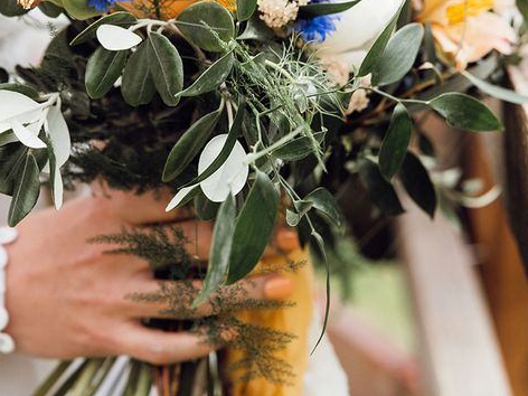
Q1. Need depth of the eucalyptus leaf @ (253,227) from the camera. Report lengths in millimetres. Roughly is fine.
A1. 679 mm.

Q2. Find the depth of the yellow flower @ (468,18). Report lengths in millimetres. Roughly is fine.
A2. 836 mm.

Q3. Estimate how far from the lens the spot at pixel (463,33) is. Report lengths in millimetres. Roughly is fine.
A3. 823 mm.

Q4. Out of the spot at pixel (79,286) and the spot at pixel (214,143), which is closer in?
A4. The spot at pixel (214,143).

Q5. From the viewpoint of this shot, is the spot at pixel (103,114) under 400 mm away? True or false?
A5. False.

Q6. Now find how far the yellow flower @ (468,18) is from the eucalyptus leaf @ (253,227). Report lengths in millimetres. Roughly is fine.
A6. 230 mm.

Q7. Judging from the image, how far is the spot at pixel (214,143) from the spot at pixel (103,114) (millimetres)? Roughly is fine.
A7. 132 mm.

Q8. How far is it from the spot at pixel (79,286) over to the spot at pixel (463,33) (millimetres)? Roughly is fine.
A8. 282 mm.

